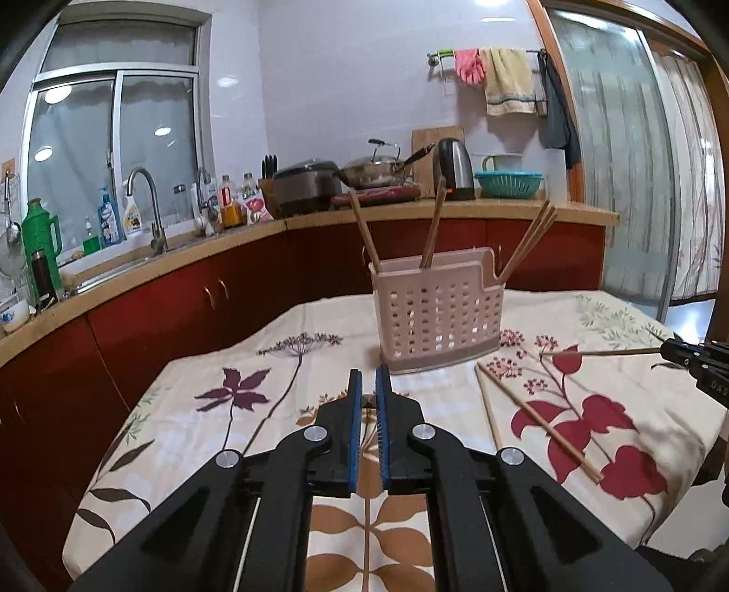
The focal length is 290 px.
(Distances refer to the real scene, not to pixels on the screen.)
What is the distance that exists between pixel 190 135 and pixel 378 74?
1116mm

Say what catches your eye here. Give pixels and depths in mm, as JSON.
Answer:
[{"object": "holder", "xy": [436, 314], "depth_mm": 355}]

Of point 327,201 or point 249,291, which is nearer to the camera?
point 249,291

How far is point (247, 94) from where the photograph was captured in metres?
1.358

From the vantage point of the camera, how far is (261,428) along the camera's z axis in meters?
0.303

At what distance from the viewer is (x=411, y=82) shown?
111.0cm

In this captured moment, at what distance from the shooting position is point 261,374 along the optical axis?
1.365 feet

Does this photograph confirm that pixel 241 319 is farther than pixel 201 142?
No

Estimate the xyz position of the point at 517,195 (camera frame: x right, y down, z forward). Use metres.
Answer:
(0.577, -0.386, 0.920)

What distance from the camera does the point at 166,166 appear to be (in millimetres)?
1165

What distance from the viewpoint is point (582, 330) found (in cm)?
39.8

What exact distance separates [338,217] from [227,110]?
3.754 ft

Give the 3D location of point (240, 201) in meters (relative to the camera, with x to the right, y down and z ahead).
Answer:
(-0.579, -0.449, 1.197)

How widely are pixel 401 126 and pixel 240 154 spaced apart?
3.055ft

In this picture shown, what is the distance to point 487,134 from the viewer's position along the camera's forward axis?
107.0 cm

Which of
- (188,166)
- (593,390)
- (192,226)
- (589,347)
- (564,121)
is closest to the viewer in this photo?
(593,390)

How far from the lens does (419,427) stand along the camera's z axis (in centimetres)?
7.6

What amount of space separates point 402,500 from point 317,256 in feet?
3.042
